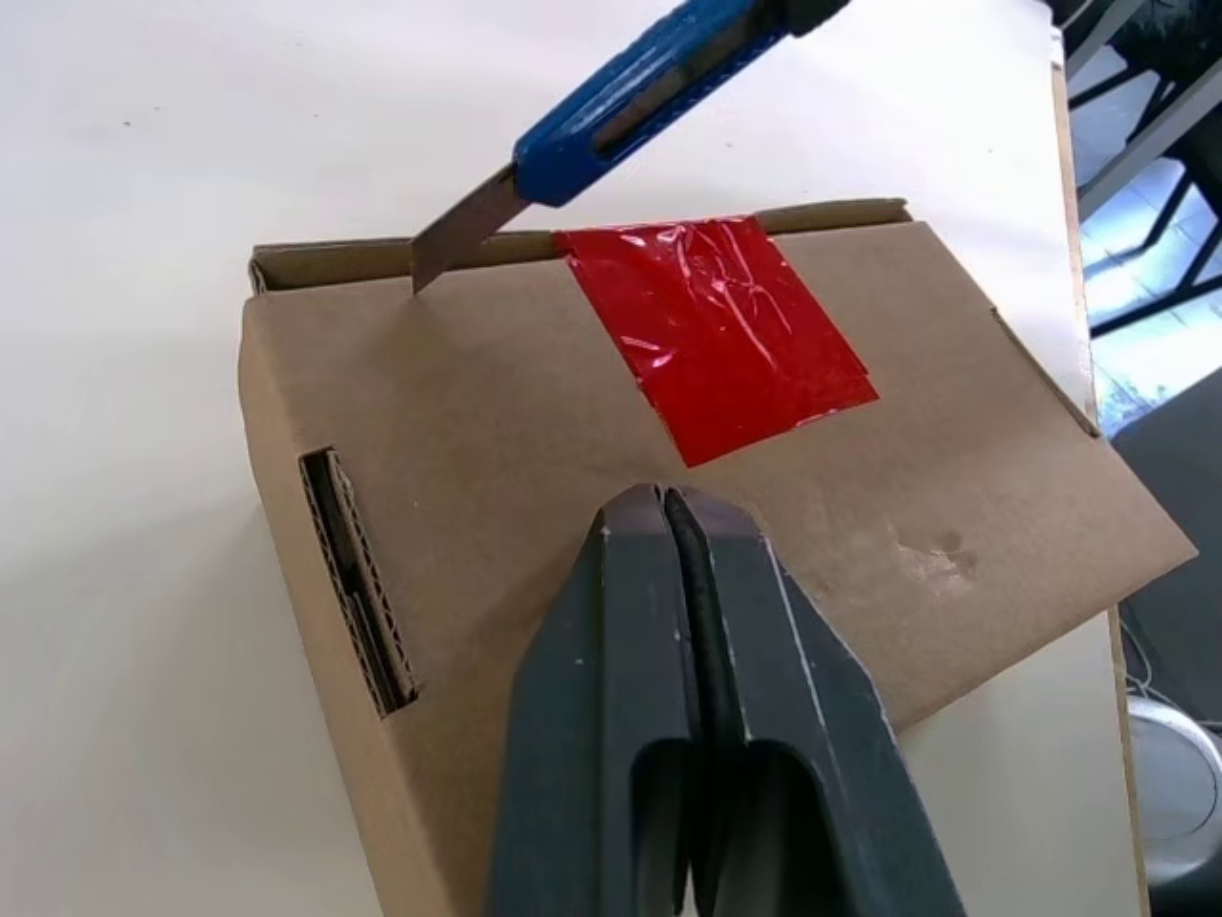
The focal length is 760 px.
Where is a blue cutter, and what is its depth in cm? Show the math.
Pixel: (640, 96)
Edges: (586, 79), (635, 149)
Apparent size = sqrt((635 - 586)^2 + (149 - 79)^2) = 85 px
Physical size: about 1.1 cm
Depth = focal length * physical size / apparent size = 760 * 1.1 / 85 = 9.8 cm
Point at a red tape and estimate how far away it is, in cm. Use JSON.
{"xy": [718, 327], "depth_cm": 13.2}
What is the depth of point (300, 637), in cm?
12.8
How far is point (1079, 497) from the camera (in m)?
0.14
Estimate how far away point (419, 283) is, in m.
0.11
